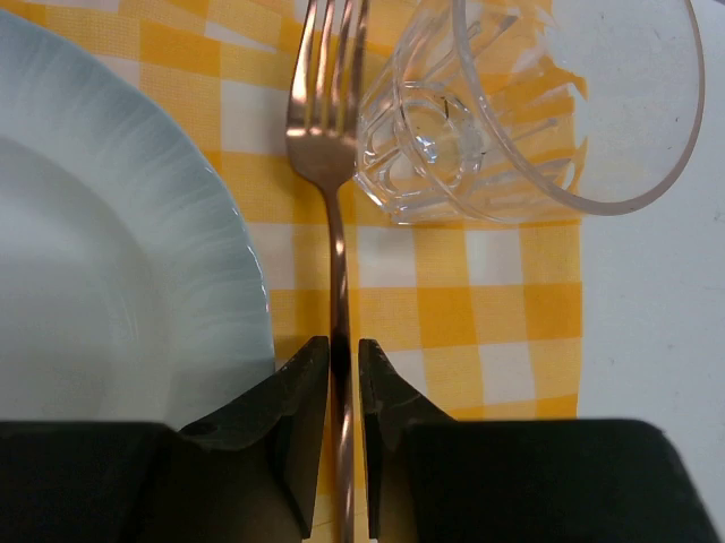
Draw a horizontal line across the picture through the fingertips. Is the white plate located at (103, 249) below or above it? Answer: The white plate located at (103, 249) appears above the fingertips in the picture.
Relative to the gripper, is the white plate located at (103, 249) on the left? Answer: yes
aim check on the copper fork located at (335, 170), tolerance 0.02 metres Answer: no
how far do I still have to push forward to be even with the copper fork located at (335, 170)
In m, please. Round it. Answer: Along where the gripper points, the separation between its tips and the copper fork located at (335, 170) is 0.04 metres.
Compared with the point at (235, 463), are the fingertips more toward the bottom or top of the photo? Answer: The fingertips are nearer the top of the photo than the point at (235, 463).
